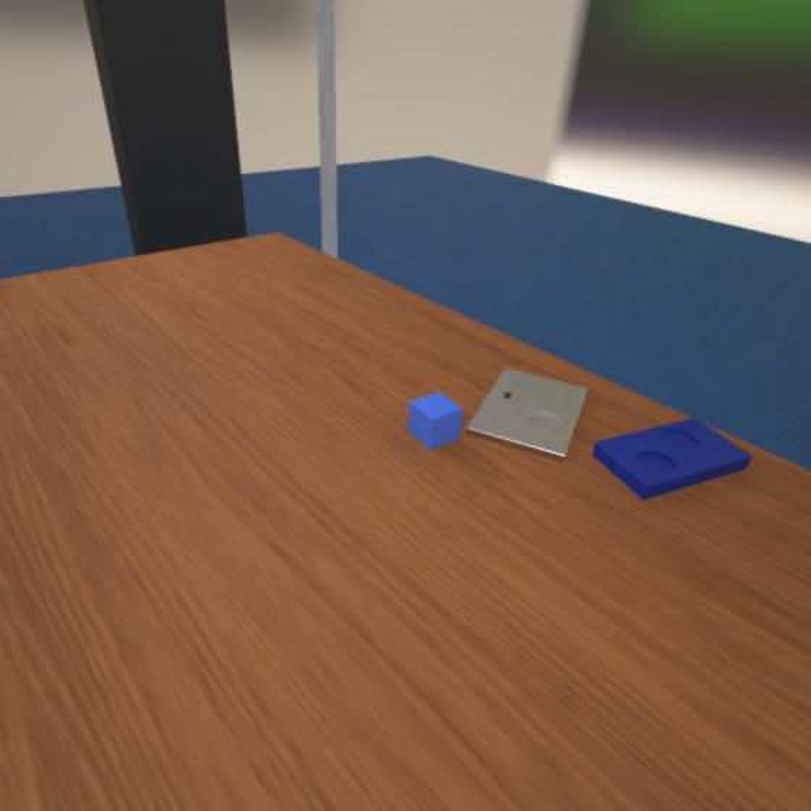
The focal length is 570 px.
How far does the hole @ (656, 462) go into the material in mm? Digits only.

4

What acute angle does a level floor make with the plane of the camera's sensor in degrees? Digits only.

58

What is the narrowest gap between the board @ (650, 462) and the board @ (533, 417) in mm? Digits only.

23

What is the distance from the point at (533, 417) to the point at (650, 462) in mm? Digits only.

125

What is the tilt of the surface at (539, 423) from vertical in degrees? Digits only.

83

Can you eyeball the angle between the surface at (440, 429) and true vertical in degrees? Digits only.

0

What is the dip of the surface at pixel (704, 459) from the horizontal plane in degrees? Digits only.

0

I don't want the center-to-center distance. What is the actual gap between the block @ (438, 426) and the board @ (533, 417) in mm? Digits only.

11

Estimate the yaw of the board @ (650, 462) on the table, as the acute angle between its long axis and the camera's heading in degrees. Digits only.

65

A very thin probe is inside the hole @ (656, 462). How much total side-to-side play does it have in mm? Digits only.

36

